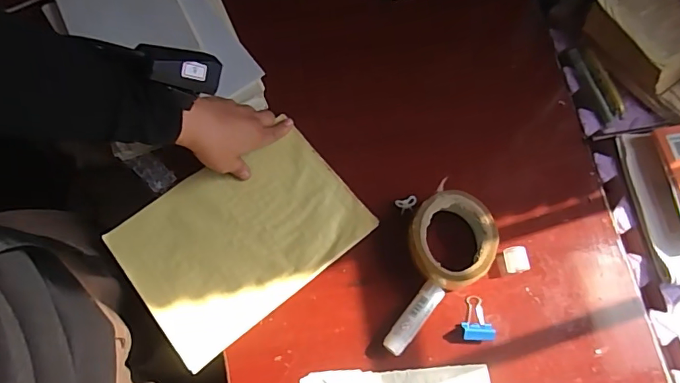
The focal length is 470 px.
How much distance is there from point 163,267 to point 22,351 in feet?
0.741

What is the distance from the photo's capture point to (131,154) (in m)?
0.560

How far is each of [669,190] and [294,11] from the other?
0.533 meters

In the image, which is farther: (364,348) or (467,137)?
(467,137)

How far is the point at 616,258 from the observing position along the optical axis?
54.5 cm

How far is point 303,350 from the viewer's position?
0.497 m

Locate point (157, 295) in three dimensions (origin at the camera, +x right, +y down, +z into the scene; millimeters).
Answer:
(-199, 113, 507)

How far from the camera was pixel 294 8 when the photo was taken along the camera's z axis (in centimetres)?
66.4

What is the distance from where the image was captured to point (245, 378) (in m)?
0.484

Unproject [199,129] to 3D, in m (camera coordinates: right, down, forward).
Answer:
(-0.133, -0.058, 0.439)

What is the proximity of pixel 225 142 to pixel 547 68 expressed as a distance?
449 millimetres

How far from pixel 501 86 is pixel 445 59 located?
86 mm

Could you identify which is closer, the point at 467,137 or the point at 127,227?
the point at 127,227

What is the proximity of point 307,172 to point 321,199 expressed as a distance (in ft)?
0.130

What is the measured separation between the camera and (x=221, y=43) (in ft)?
2.017

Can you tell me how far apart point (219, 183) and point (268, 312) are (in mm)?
161

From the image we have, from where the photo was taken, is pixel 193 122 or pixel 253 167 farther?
pixel 253 167

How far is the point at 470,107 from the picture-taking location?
2.070ft

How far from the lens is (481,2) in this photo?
67.5 centimetres

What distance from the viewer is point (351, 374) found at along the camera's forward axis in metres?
0.488

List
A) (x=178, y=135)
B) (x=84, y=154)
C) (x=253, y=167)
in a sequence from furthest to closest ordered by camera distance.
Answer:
(x=84, y=154) → (x=253, y=167) → (x=178, y=135)

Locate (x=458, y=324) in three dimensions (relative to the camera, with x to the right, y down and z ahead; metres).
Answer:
(0.130, 0.146, 0.510)

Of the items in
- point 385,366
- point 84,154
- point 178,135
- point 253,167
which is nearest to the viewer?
point 178,135
